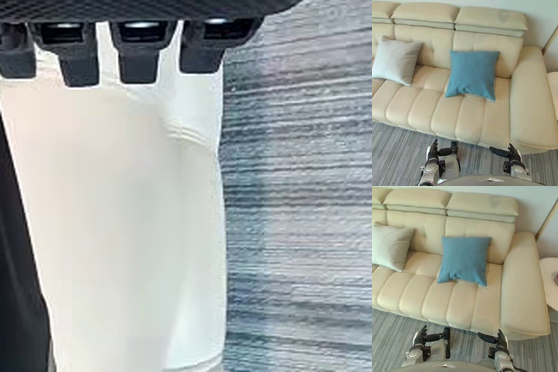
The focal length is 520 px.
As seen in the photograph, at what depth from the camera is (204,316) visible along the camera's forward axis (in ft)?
1.621

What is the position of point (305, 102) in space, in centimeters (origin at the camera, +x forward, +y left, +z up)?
(64.5, -13.8, 10.1)

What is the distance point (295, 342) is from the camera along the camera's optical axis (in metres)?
0.635

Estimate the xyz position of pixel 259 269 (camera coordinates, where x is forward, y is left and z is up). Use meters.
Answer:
(0.647, -0.083, -0.098)

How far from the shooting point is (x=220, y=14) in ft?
0.266

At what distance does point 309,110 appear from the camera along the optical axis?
2.111ft

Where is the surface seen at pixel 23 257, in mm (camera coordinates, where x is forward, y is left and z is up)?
(71, 23, -10)

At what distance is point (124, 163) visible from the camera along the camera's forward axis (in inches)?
13.07

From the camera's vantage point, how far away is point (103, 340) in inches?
12.39

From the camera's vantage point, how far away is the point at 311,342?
2.070 feet

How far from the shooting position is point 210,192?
0.518 m

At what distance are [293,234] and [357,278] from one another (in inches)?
3.08

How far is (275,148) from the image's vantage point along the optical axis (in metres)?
0.650
